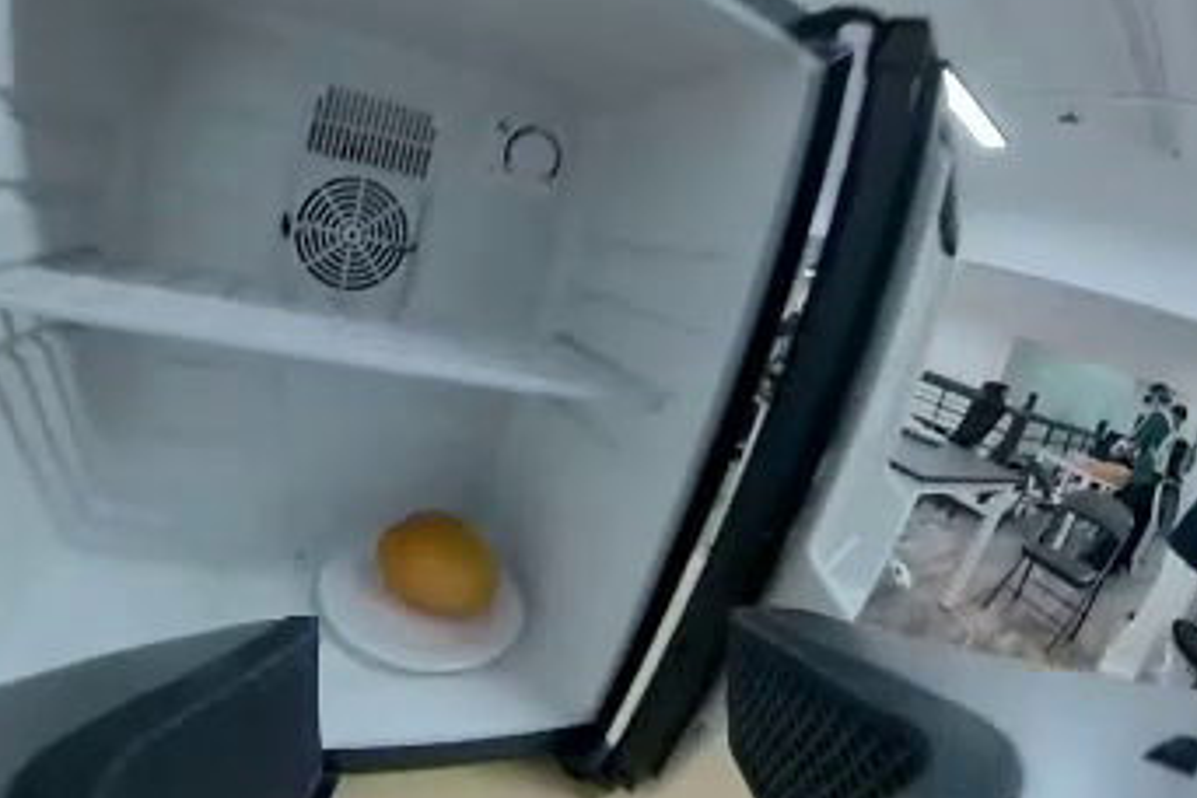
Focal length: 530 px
[request] what is distance of the white plate to the camera
Use inches. Format: JSON
[reply] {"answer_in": 13}
[request] Before I do anything, I need to know how wide the food is. Use inches. Format: JSON
[reply] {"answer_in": 3}
[request] what is distance between the food located at (x=435, y=565) and the small vent grille located at (x=358, y=131)
Use inches. Format: JSON
[reply] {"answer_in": 12}
